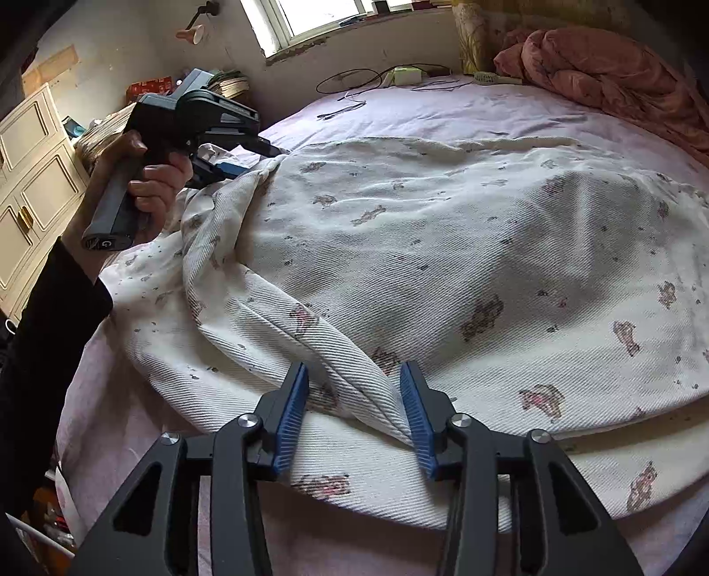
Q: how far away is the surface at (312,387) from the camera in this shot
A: About 0.120 m
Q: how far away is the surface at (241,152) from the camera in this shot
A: About 0.601 m
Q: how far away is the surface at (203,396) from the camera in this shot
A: About 0.112 m
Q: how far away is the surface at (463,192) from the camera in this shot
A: About 0.167 m
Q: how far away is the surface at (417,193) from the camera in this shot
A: About 0.192 m
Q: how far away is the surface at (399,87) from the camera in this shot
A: About 0.728 m
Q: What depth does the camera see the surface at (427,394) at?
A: About 0.092 m
